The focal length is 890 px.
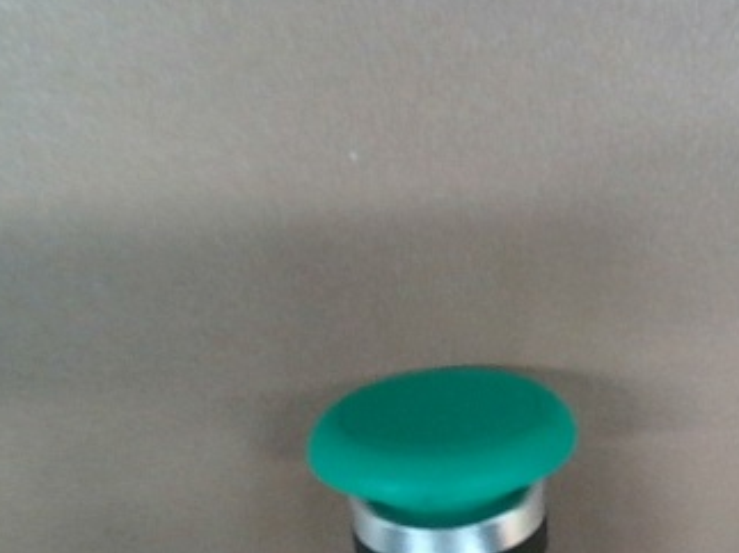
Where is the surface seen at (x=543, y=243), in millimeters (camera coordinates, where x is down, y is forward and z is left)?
(-5, 139, -28)

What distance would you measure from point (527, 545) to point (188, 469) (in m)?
0.063

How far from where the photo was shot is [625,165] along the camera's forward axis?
0.442 feet

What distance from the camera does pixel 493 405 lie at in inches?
5.16

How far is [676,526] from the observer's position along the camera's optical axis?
14.4cm

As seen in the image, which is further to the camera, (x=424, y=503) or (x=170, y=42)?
(x=170, y=42)

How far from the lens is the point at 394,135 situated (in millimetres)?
140

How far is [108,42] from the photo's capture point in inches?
5.69

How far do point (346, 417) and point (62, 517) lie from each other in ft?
0.202

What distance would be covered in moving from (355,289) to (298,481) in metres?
0.036

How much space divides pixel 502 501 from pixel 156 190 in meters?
0.073

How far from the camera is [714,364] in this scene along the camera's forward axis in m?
0.138

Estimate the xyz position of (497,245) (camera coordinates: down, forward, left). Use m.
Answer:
(-0.005, 0.140, -0.021)

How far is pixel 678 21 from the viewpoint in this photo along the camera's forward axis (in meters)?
0.130

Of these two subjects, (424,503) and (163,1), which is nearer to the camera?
(424,503)

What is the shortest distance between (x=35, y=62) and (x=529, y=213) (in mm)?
78

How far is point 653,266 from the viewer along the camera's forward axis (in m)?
0.137

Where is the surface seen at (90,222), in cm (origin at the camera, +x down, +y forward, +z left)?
(-0.8, 15.1, 4.3)

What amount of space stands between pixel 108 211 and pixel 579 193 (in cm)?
7.4

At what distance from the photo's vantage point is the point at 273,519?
156 mm
